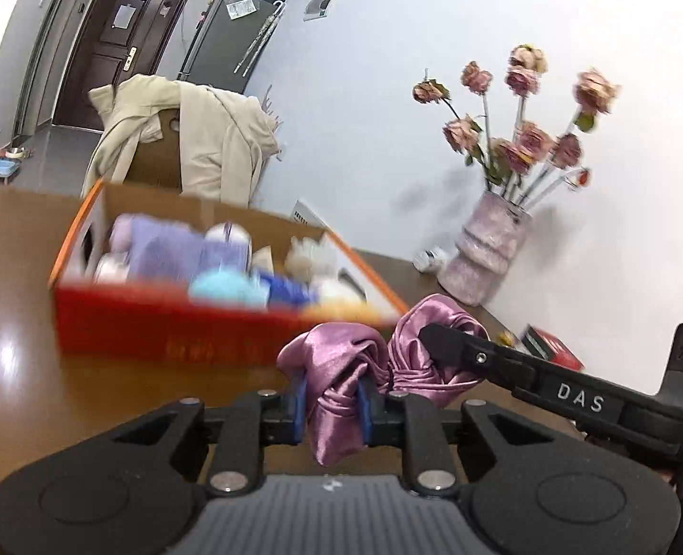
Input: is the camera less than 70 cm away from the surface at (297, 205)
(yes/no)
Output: no
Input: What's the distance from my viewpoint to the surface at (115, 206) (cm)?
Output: Somewhere near 36.6 cm.
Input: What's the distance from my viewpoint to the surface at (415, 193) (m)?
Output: It's 1.036 m away.
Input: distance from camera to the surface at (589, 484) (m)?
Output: 0.047 m, roughly.
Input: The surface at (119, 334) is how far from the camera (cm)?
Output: Depth: 22.0 cm.
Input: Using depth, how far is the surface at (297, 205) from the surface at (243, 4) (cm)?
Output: It comes to 200.2 cm.
